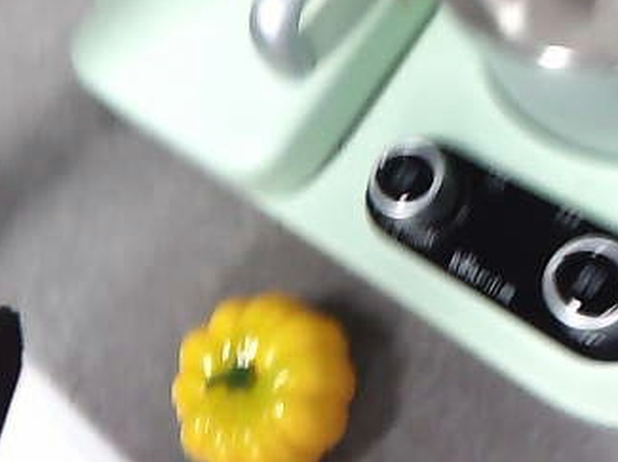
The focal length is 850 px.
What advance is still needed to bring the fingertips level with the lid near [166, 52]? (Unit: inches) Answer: 12.1 inches
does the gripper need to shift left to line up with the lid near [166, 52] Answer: Yes
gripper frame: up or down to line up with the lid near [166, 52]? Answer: Down
